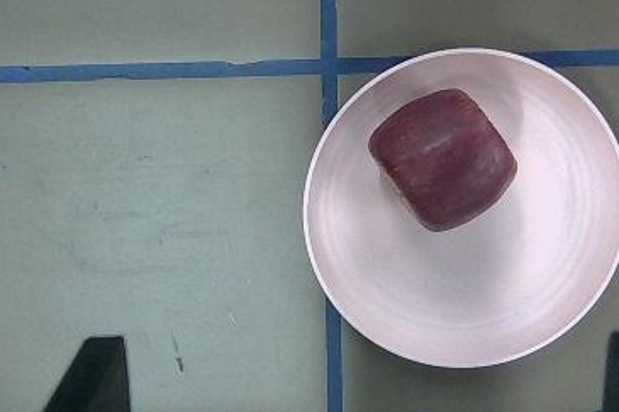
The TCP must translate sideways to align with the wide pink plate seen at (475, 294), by 88 mm right.
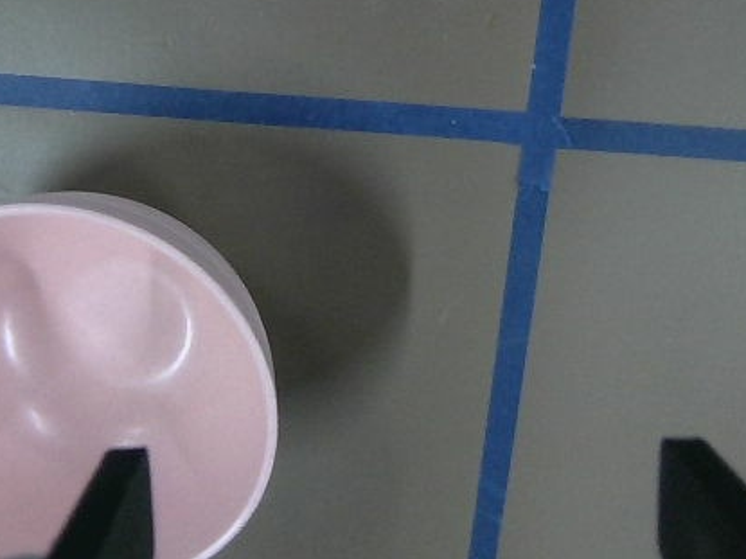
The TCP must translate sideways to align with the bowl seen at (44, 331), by 110 mm left.
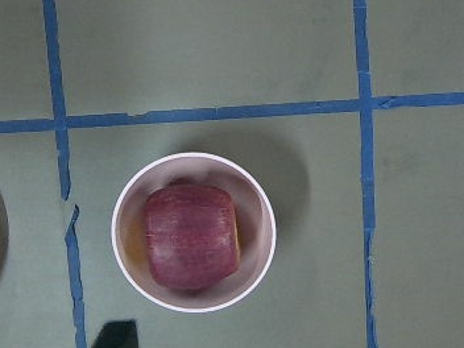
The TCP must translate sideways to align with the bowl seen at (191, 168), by 79 mm left.
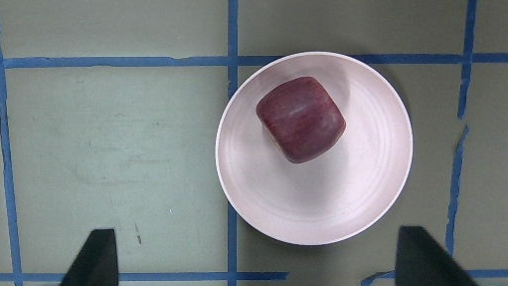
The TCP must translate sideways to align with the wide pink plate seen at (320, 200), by 86 mm right.
